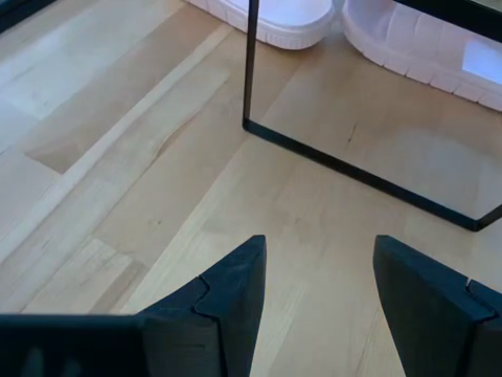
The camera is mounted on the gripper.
Question: TCP to the soft pale pink slide at <426, 48>, side/vertical/depth components?
Answer: 0.125 meters to the right, then 0.074 meters up, then 0.246 meters forward.

